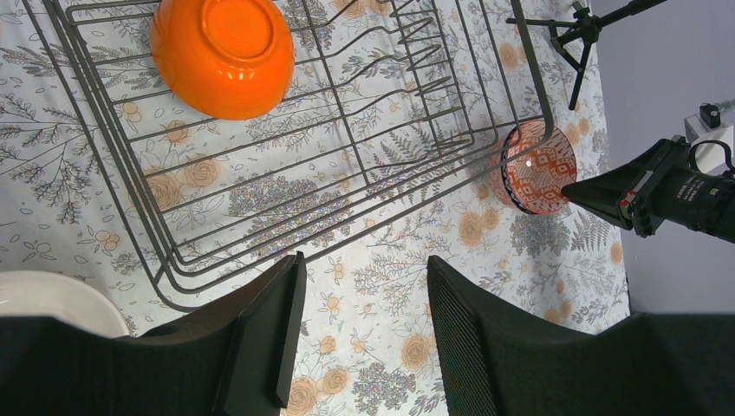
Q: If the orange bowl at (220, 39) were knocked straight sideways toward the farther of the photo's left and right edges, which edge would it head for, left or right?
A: right
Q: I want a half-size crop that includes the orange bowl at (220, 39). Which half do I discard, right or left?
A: right
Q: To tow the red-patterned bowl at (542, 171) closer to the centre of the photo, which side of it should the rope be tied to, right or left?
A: left
